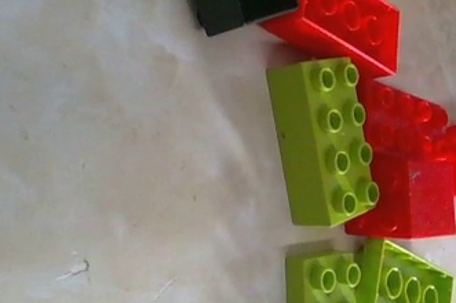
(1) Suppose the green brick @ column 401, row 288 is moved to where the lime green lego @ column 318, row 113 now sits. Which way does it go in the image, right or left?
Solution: left
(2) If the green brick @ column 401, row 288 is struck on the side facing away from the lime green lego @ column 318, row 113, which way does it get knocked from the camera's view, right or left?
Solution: left
